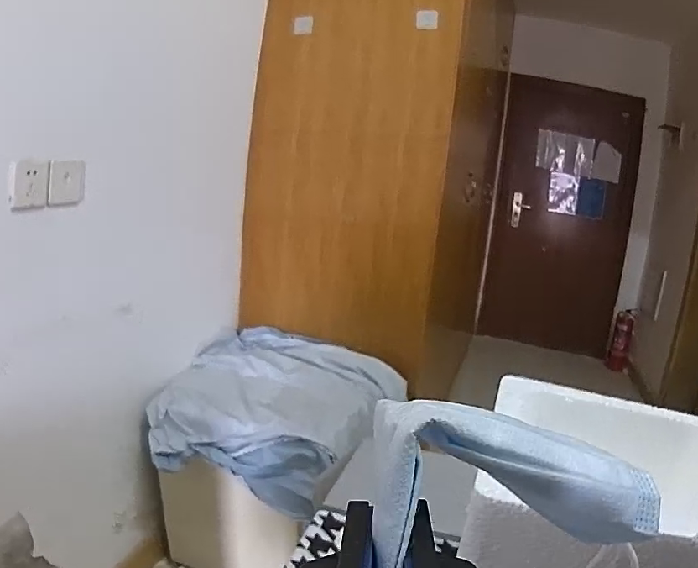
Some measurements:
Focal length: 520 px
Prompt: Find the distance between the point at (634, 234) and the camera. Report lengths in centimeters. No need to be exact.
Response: 344 cm.

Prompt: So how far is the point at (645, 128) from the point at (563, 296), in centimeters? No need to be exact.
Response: 147 cm.

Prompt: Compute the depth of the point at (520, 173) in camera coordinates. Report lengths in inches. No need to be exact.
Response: 144 in.

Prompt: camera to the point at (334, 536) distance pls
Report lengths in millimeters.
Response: 403 mm.

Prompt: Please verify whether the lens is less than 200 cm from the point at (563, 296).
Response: No.

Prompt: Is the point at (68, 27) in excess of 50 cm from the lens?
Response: Yes.

